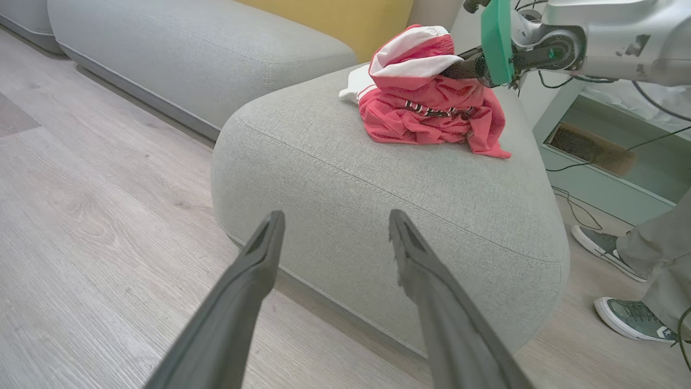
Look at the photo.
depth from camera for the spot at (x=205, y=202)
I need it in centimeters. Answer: Approximately 69.2 cm.
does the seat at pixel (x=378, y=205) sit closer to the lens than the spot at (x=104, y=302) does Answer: Yes.
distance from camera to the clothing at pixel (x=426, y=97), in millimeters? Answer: Approximately 361 mm.
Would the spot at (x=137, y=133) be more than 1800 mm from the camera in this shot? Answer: No.
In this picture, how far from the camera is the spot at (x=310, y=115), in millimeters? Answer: Approximately 412 mm.
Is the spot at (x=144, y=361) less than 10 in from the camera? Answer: No.
